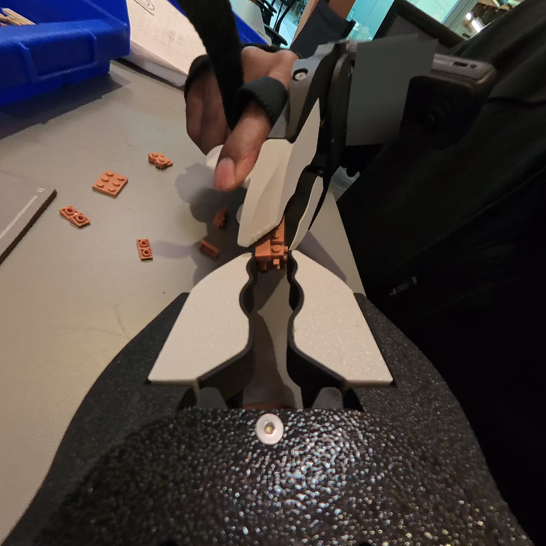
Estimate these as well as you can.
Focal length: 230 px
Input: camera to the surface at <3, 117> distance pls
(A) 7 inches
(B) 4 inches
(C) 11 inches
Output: (A)
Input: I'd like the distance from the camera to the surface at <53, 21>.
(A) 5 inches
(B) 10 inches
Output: (B)
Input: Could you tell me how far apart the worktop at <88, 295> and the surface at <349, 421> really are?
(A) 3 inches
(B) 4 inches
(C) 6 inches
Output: (C)
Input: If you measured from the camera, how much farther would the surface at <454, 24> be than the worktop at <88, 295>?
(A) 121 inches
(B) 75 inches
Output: (B)
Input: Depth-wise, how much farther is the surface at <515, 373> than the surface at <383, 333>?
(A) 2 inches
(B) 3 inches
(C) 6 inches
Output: (B)
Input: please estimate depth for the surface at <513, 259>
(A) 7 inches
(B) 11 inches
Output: (A)
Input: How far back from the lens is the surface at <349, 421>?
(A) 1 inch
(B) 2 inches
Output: (B)
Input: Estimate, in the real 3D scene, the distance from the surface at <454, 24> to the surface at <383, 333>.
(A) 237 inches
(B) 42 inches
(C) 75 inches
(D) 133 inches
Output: (D)
